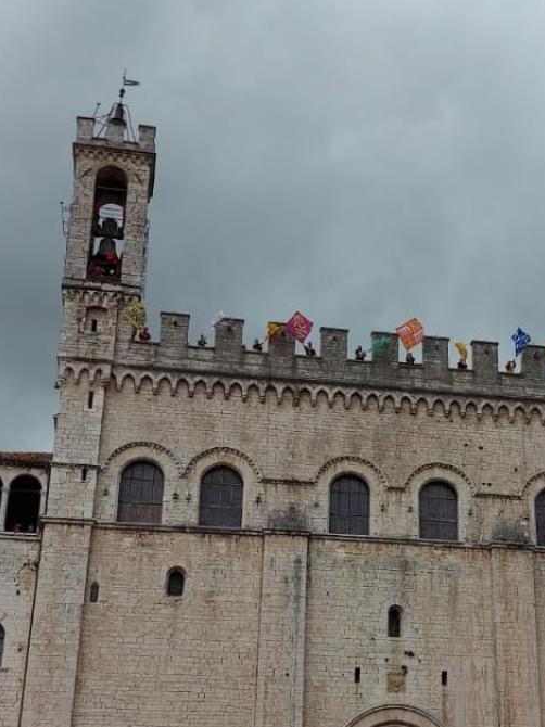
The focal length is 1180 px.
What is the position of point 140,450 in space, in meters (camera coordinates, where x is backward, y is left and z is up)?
(-33.60, 3.64, -2.50)

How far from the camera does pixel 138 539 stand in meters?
32.4

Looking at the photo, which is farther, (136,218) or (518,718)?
(136,218)

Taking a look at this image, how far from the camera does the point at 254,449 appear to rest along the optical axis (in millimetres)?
33836

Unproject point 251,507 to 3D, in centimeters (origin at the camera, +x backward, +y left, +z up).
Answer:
(-3316, 57, -407)

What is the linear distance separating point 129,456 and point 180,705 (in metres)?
7.11

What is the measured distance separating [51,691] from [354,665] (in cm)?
781

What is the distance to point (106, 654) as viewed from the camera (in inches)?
1221

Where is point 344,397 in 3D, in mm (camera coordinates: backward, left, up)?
(-34664, -2142, -1045)

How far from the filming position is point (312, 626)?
104ft

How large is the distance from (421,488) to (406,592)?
3.24m

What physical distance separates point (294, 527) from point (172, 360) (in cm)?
615

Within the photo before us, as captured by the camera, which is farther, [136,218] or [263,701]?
[136,218]

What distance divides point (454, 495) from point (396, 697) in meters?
6.25

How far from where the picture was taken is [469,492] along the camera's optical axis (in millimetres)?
33846

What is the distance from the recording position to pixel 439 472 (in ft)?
112

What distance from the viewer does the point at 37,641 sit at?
30.8 m

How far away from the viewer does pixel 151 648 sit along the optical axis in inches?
1228

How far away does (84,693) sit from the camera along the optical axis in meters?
30.5

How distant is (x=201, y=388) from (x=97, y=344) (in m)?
3.21
